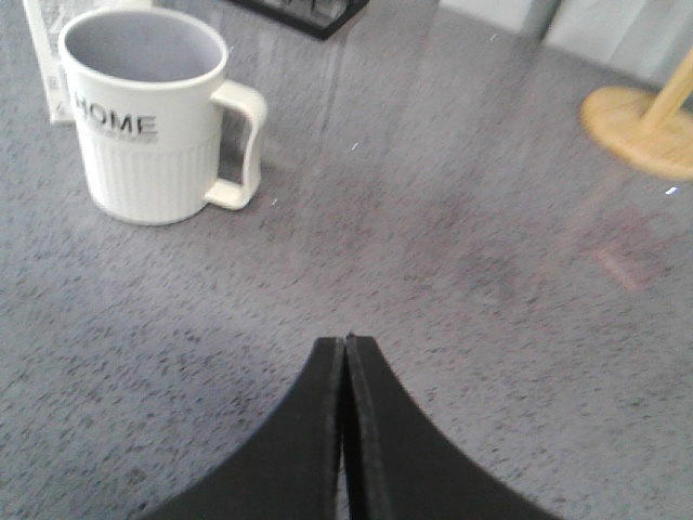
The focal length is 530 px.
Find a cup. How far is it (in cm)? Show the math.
Pixel: (149, 92)
Opposite edges: (77, 127), (255, 91)
Span in pixels = √((255 − 77)² + (127 − 91)²) = 182 px
Real span ≈ 9.5 cm
Depth = focal length × real span ÷ span in pixels = 530 × 9.5 ÷ 182 = 27.7 cm
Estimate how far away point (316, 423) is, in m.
0.08
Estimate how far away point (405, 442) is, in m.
0.07
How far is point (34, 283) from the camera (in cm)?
27.9
